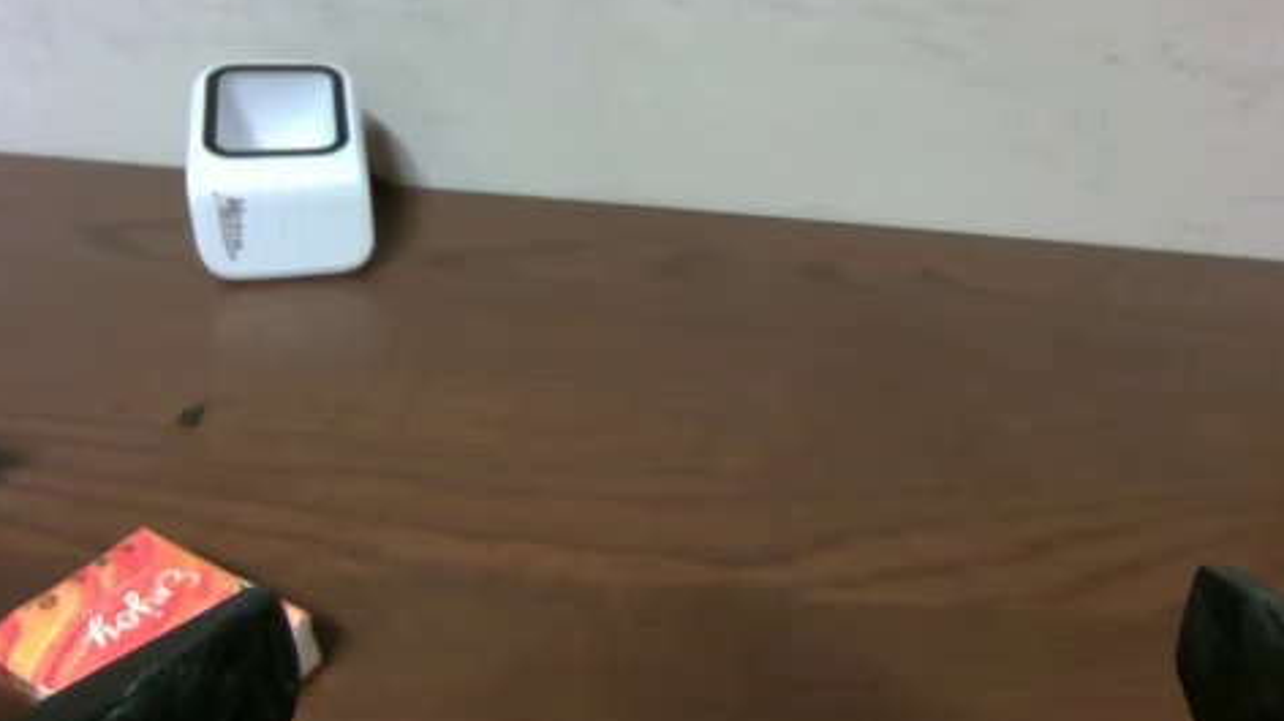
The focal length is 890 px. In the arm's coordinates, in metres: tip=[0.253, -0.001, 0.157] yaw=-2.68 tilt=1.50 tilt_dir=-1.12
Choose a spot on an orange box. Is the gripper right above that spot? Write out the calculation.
Orange box: pixel (148, 586)
Where the gripper would land: below the image
Offset right in the image ≈ -0.157 m
Offset up in the image ≈ 0.122 m
Image right, in the arm's axes = (cos(yaw), sin(yaw)) = (cos(-2.68), sin(-2.68)) = (-0.895, -0.445)
Image up, in the arm's axes = (-sin(yaw), cos(yaw)) = (0.445, -0.895)
Move = offset right × image right + offset up × image up = -0.157 × (-0.895, -0.445) + 0.122 × (0.445, -0.895) = (0.195, -0.039) m
New position = tip + move = (0.253, -0.001) + (0.195, -0.039) = (0.448, -0.040) m
Length of the move = √(0.195² + (-0.039)²) = 0.199 m
Lined up (within 0.02 m)? 0.199 ≥ 0.02, so no
